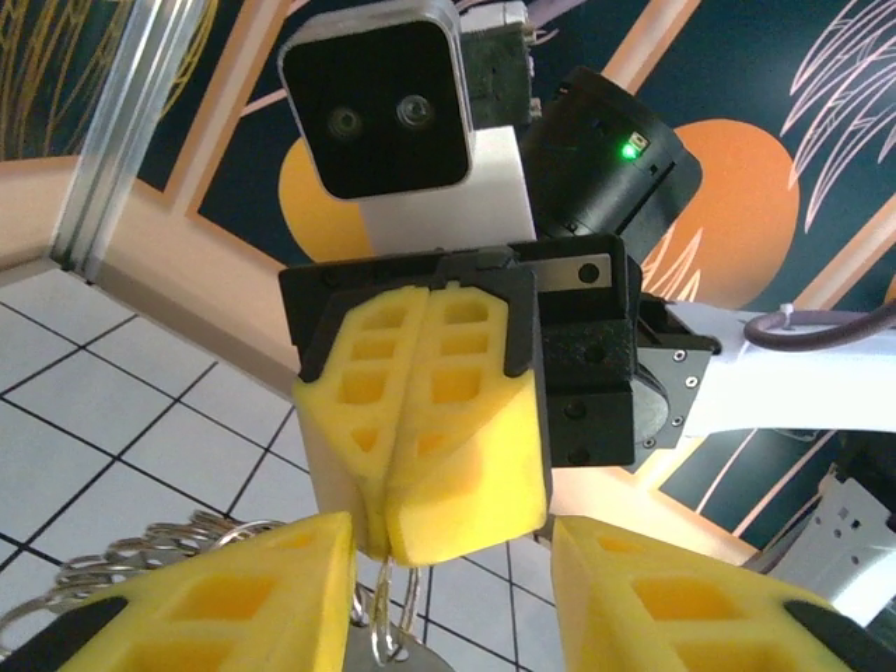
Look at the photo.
The distance from the camera to the green light at x=627, y=146 is 20.5 cm.
Aligning the TCP with the green light at x=627, y=146 requires a shift to the right.
In the wrist camera frame, the gripper points at the green light at x=627, y=146 by going up.
